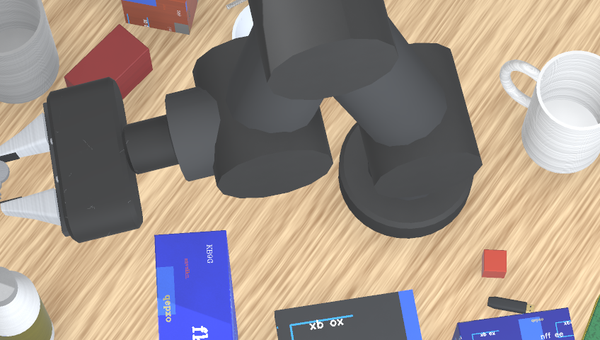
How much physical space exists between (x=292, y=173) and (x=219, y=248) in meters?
0.122

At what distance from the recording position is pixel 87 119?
1341 millimetres

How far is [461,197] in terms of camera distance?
59.22 inches

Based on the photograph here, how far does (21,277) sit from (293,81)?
35.0 centimetres

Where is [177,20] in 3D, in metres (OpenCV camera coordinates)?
(-0.114, -0.139, 1.574)

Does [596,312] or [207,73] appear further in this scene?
[596,312]

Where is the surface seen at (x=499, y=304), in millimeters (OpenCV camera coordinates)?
(178, 119, 1495)

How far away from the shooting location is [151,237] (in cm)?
152.5

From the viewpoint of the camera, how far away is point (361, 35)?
3.706 feet

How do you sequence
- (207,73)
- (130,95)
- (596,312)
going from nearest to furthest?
1. (207,73)
2. (596,312)
3. (130,95)

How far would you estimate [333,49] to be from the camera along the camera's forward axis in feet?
3.719

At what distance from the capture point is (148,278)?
1511 millimetres

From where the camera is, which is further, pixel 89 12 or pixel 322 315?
pixel 89 12

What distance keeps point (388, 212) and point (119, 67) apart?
0.912ft

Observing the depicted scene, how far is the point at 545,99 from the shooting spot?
156.4 cm

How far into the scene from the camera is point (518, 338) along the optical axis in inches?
51.51

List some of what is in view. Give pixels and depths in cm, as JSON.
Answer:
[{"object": "mug", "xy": [566, 102], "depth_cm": 157.1}, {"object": "block", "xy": [114, 61], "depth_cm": 153.5}]

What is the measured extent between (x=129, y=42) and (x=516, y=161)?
0.373 m
